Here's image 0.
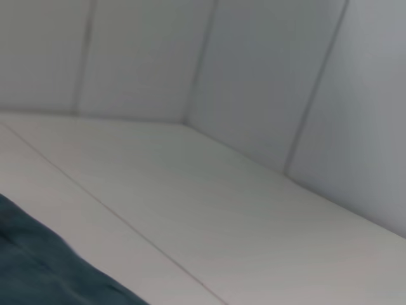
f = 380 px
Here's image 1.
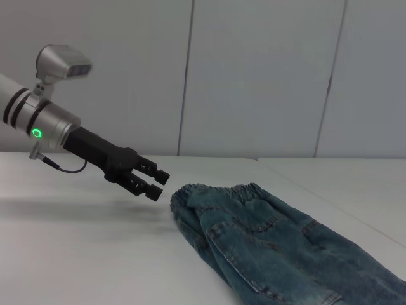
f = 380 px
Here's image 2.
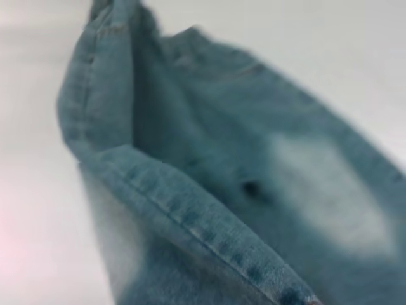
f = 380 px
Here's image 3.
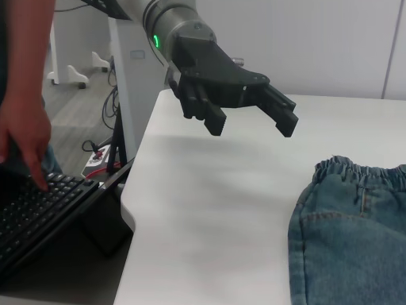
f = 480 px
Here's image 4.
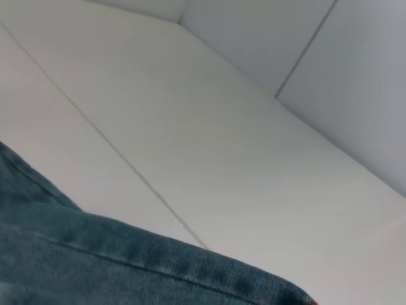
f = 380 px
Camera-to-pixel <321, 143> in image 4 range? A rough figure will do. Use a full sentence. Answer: Pixel <321, 143> in image 4 sits 32 in from the camera.
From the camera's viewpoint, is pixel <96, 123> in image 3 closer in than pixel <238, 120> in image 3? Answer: nope
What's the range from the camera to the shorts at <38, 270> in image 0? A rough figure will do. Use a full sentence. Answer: Measured from the camera, the shorts at <38, 270> in image 0 is 14 in away.
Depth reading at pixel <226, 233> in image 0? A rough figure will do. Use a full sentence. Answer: The distance from the camera to pixel <226, 233> in image 0 is 23 in.
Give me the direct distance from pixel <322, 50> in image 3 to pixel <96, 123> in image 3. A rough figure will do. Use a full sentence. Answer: Going straight from pixel <322, 50> in image 3 to pixel <96, 123> in image 3 covers 52 in.
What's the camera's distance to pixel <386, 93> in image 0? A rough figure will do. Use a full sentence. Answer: The range from the camera to pixel <386, 93> in image 0 is 33 in.
